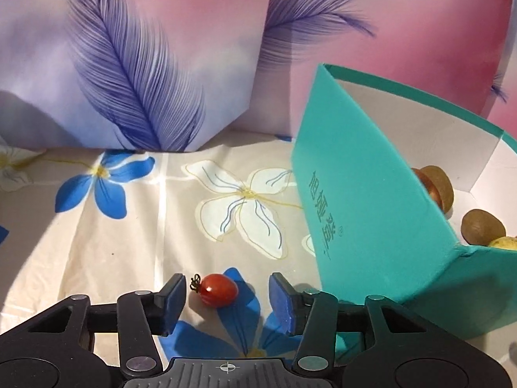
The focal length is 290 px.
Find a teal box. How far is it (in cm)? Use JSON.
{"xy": [381, 237], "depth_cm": 11.9}
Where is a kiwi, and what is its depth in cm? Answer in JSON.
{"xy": [435, 173], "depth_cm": 24.5}
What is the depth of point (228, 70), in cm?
24.9
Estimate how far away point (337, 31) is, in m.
0.248
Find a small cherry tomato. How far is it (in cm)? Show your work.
Pixel: (216, 289)
Opposite edges: (193, 290), (238, 290)
Span in the image = 238 - 193 = 45 px
Actual span: about 2.6 cm
Distance from the camera = focal length * actual span / span in the image = 290 * 2.6 / 45 = 16.8 cm
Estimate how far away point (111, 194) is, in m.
0.228
